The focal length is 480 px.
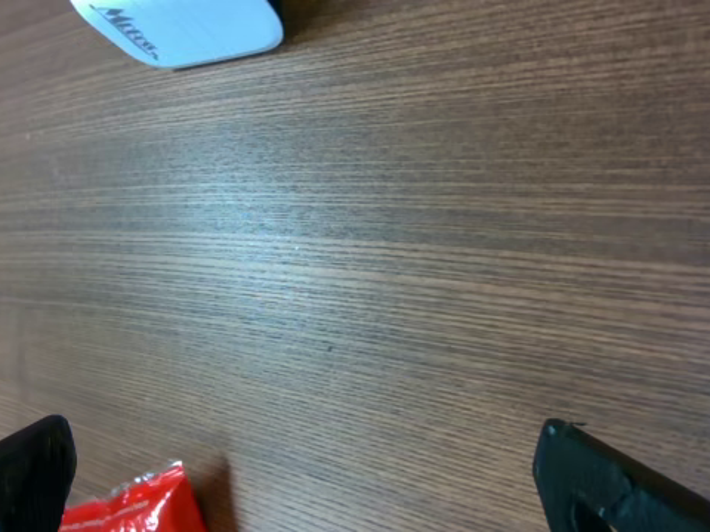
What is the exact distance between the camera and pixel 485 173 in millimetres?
180

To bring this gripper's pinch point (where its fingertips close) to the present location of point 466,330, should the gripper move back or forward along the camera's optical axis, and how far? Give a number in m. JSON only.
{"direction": "forward", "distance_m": 0.085}

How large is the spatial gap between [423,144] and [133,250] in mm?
161

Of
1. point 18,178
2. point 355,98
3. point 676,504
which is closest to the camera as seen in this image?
point 676,504

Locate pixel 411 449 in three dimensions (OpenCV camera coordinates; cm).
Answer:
(2.1, 7.0, 18.5)

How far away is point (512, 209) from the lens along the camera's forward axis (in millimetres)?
176

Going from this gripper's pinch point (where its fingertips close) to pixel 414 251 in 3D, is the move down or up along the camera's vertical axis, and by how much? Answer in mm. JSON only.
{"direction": "up", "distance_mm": 40}

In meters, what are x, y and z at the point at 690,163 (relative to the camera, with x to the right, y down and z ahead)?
(0.102, -0.031, 0.157)

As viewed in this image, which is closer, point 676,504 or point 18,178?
point 676,504

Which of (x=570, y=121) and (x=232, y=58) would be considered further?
(x=232, y=58)

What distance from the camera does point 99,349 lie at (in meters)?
0.25

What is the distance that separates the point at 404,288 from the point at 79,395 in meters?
0.20

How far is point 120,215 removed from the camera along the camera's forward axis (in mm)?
252

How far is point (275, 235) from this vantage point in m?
0.21

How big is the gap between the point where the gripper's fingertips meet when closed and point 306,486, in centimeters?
12.2

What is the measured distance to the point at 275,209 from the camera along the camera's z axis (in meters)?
0.21

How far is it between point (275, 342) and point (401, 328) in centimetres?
5.8

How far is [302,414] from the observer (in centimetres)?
20.4

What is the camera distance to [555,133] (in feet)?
0.56

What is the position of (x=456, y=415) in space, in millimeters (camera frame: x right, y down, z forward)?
(36, 55, 180)

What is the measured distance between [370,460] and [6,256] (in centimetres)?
26.9

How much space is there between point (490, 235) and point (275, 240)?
3.56 inches

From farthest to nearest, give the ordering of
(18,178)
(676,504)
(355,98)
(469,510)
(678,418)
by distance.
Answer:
(18,178)
(355,98)
(469,510)
(678,418)
(676,504)

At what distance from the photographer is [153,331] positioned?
23.9 cm

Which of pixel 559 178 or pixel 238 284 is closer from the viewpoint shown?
pixel 559 178

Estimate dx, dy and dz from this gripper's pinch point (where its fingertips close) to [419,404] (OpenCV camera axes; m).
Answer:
(0.034, 0.018, 0.091)

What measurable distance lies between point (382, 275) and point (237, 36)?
0.12 m
